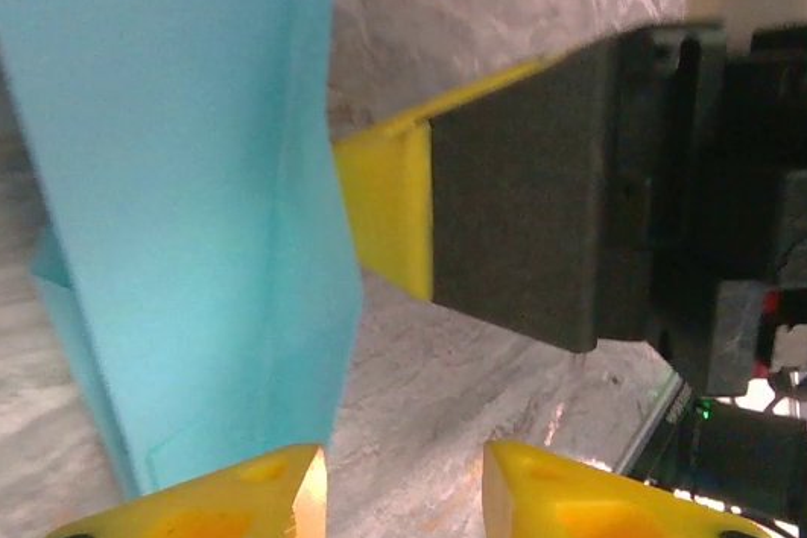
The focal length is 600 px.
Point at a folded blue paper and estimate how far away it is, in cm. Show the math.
Location: (190, 190)
Endpoints: (45, 205), (329, 142)
Size in pixels = sqrt((329 - 45)**2 + (205 - 142)**2) = 291 px
Physical size ~ 6.4 cm
Distance = focal length * physical size / size in pixels = 600 * 6.4 / 291 = 13.2 cm
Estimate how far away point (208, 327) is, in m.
0.144
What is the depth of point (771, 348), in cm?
10.6
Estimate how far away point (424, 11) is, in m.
0.193
